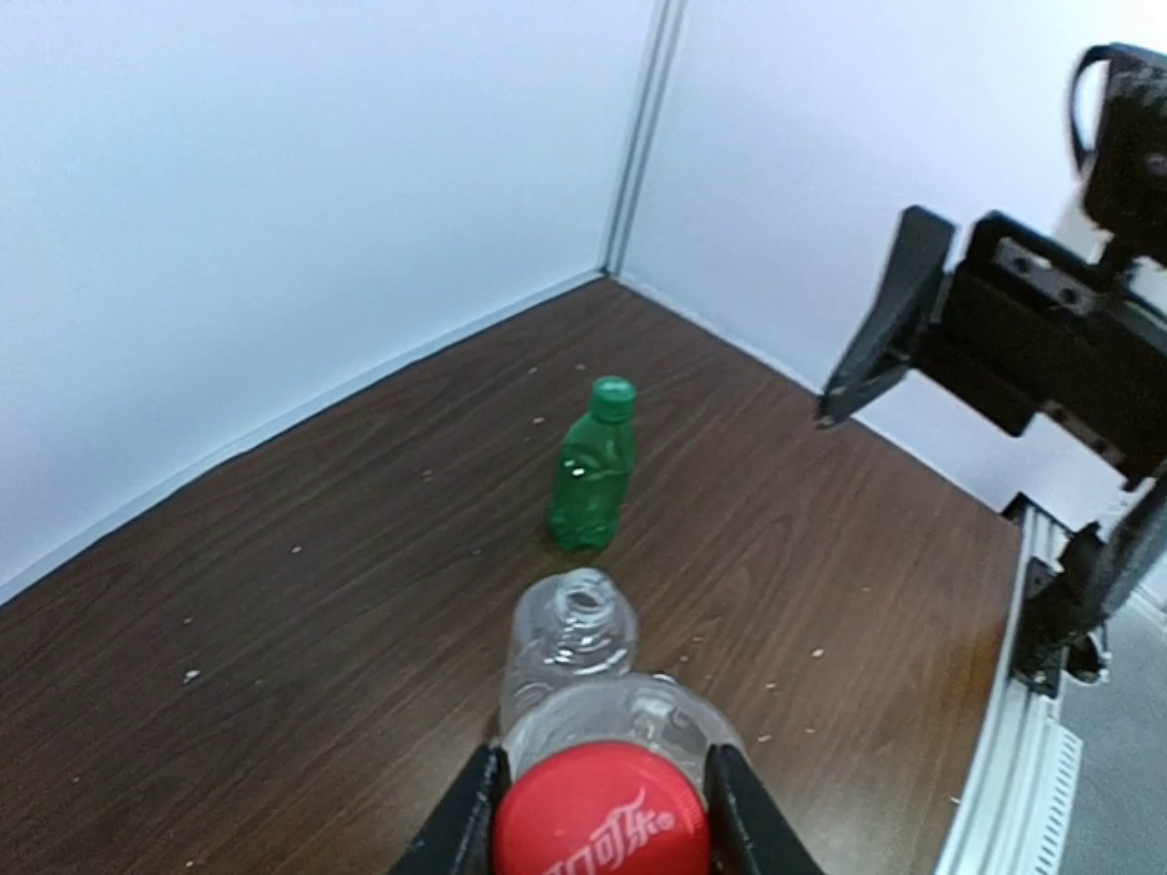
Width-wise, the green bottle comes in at 57 mm.
